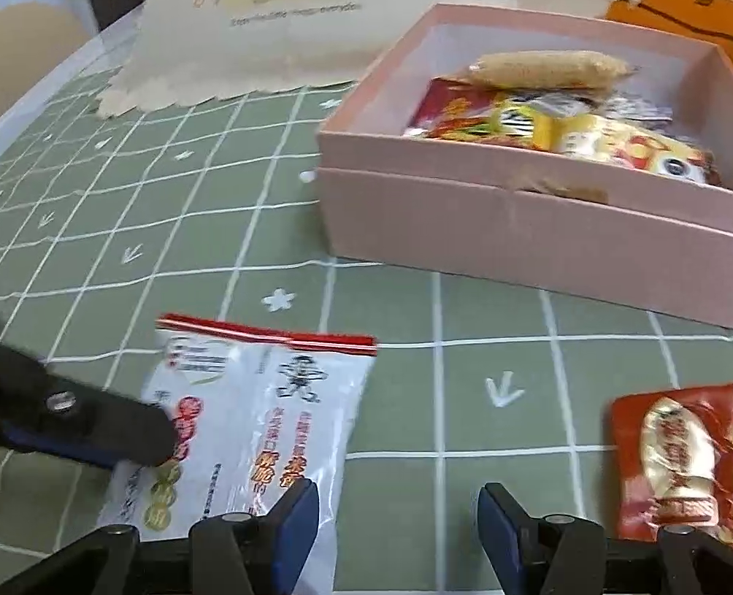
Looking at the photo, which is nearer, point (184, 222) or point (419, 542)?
point (419, 542)

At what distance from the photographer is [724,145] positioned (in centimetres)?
24.7

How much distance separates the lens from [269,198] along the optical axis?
302 millimetres

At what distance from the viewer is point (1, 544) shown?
6.73 inches

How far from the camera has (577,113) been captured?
28.4 centimetres

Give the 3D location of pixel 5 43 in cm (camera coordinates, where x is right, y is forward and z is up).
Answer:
(-78.0, 89.6, 57.7)

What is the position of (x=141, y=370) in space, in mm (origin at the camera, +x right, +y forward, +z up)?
(-100, 225, -30)

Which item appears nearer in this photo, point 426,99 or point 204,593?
point 204,593

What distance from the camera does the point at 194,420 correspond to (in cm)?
19.0

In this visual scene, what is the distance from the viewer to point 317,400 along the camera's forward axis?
7.55 inches

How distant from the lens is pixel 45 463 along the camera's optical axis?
19.8 centimetres

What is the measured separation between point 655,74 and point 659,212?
0.192m

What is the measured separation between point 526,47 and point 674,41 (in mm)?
100

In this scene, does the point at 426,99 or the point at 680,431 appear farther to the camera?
the point at 426,99

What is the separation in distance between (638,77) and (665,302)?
19.3 cm

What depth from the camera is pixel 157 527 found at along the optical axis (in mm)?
163

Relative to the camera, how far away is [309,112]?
373 mm

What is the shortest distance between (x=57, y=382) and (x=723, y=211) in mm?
224

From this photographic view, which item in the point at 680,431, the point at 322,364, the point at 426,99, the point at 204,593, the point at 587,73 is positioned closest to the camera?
the point at 204,593

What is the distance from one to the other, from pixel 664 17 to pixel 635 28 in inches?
2.13

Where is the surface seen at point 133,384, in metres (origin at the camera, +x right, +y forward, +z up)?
(-0.102, 0.221, -0.036)

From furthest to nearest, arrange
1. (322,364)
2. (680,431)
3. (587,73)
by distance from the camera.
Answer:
(587,73)
(322,364)
(680,431)

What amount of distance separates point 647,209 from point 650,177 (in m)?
0.014
